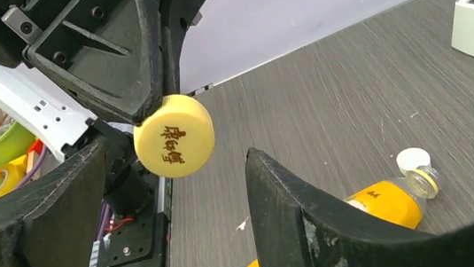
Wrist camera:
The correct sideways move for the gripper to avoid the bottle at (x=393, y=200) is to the left.
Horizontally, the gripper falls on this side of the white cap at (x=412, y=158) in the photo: left
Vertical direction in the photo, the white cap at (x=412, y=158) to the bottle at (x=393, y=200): down.
